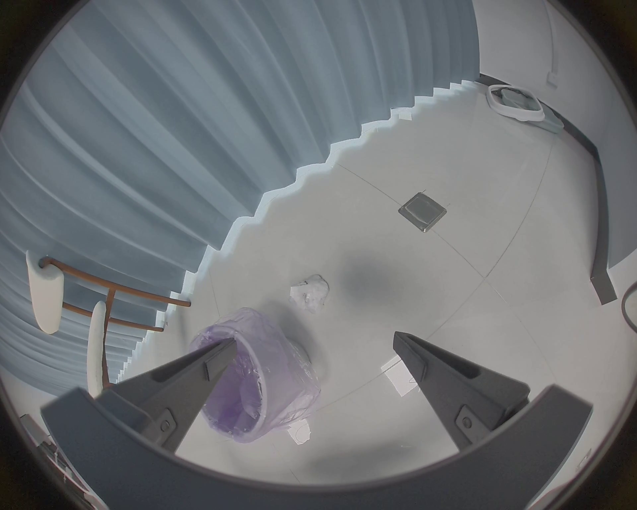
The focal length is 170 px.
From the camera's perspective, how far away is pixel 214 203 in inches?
25.49

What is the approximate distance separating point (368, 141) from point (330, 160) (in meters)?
0.20

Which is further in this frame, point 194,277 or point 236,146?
point 194,277

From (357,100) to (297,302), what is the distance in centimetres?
79.4

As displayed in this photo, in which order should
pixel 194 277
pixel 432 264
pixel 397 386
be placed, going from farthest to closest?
pixel 194 277
pixel 432 264
pixel 397 386

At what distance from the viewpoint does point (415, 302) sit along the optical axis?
1.319 ft

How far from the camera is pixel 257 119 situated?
0.45 metres

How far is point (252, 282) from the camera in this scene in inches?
24.47

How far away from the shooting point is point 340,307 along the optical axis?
473 mm

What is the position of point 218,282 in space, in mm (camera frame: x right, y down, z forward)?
(-434, 119, 683)

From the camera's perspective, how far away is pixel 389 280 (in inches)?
17.77

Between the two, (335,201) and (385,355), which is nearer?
(385,355)

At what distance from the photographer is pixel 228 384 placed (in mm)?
313

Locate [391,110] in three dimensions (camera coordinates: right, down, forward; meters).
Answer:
(0.379, -0.733, 0.672)

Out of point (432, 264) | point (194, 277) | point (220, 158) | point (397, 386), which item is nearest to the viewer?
point (397, 386)

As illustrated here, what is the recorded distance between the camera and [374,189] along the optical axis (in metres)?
0.58

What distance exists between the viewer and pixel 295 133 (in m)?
0.55

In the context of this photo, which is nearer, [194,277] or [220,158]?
[220,158]

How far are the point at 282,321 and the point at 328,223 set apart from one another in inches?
14.18

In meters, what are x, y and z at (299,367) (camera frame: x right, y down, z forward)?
(-0.037, 0.226, 0.307)

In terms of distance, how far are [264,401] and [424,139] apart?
973 mm

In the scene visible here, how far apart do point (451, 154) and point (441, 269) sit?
19.37 inches

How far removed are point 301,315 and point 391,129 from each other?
0.88 m
